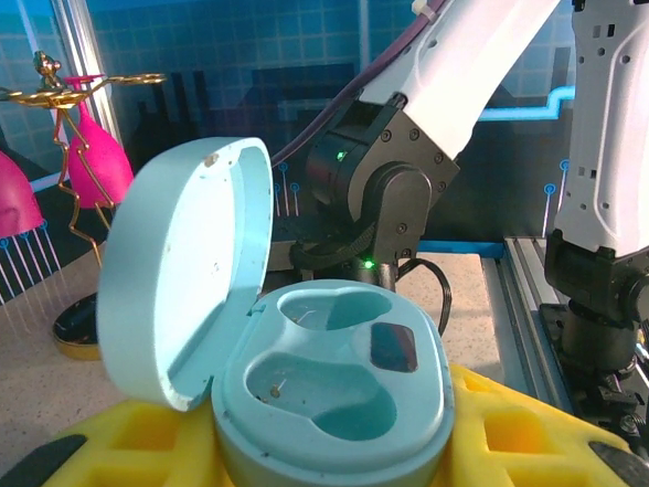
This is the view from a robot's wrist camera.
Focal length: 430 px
- Tell me the distance from the camera to the light-blue charging case @ 338,401. [inches] Format: JSON
- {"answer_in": 2.7}
- Tell me how far into the scene the lid @ 185,270 sits, measured from the camera. [inches] Format: JSON
- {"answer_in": 3.0}
- What's the range from the camera to the surface at 202,263 (inches)? Format: JSON
- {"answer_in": 3.2}
- Give the range difference of the surface at 351,75 relative to the surface at 255,170. [inches] Format: JSON
- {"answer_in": 23.0}
- In terms of distance from the camera, does the surface at 546,445 exceed the surface at 368,160? Format: JSON
- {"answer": false}
- How much more distant from the viewpoint is the surface at 300,0 than the surface at 580,128 (inches)? Format: JSON
- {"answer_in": 12.1}
- So how far is the lid @ 185,270 from the light-blue charging case @ 338,401 (inches)? Format: JSON
- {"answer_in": 1.3}
